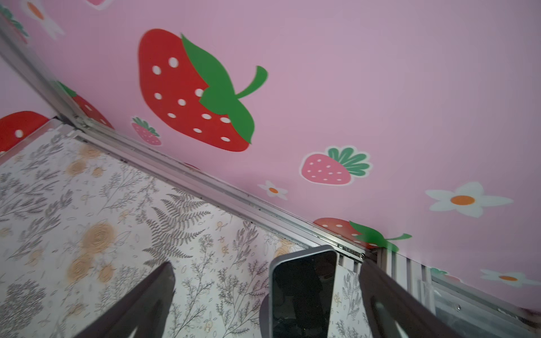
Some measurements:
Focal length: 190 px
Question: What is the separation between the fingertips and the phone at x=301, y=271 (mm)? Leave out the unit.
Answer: 104

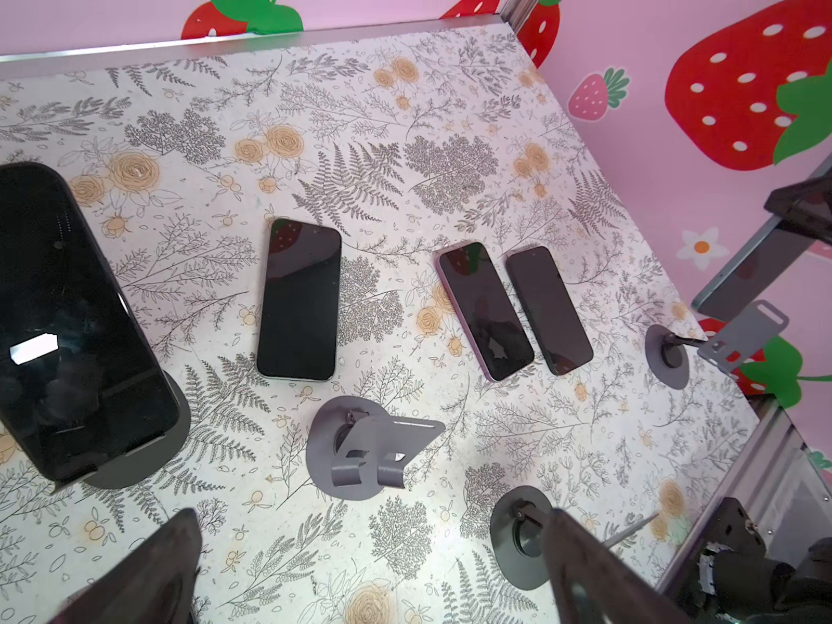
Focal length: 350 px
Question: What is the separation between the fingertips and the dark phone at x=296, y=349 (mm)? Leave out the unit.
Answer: 225

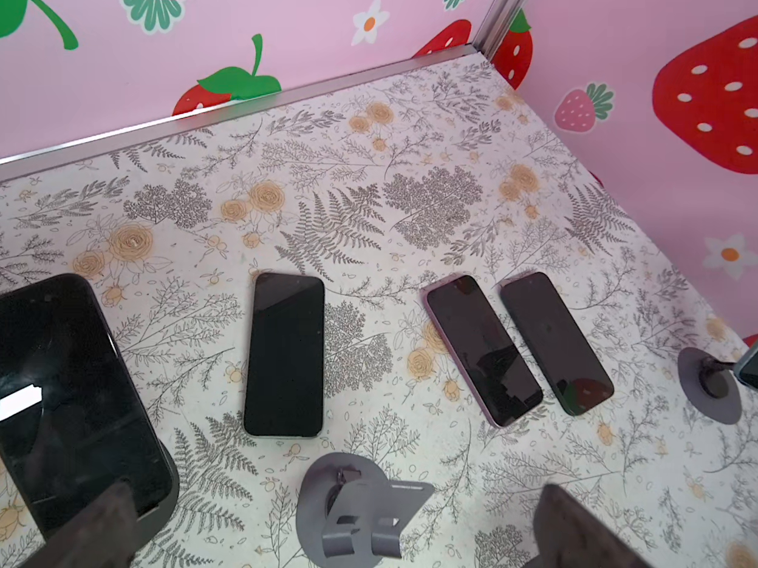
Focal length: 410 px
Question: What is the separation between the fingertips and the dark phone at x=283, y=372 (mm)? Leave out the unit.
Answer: 275

